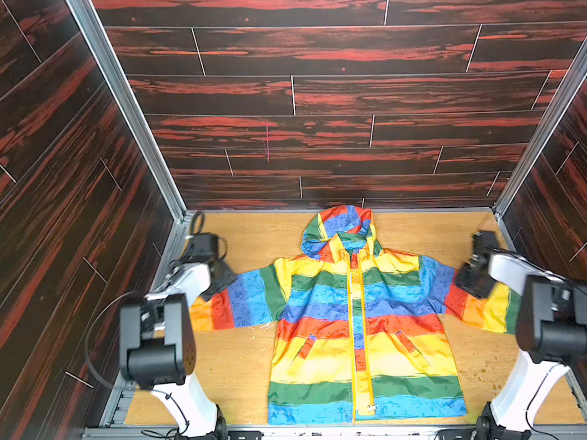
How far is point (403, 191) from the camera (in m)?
1.191
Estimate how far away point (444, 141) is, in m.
1.022
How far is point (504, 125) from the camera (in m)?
0.978
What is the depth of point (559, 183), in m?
0.943
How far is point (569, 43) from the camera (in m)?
0.823
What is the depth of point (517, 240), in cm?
116.9
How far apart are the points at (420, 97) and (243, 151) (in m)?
0.545
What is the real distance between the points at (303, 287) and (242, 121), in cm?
52.2
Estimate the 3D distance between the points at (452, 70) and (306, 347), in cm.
82.2
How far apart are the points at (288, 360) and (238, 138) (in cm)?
66.1
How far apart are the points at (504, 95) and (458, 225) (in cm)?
43.7
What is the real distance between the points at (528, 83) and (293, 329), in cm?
92.3
